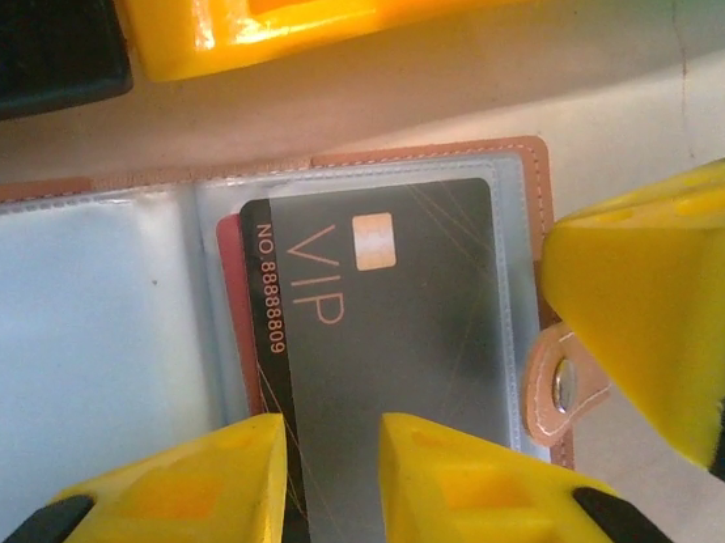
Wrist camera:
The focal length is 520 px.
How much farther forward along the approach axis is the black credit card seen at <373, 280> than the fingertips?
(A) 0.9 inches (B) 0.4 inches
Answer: A
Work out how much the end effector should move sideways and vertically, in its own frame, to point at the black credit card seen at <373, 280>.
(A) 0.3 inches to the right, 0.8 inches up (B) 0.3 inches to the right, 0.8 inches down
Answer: A
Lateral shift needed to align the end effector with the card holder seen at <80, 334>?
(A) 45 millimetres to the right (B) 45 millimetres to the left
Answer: B
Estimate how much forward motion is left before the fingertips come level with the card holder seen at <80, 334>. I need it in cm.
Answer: 0.6 centimetres
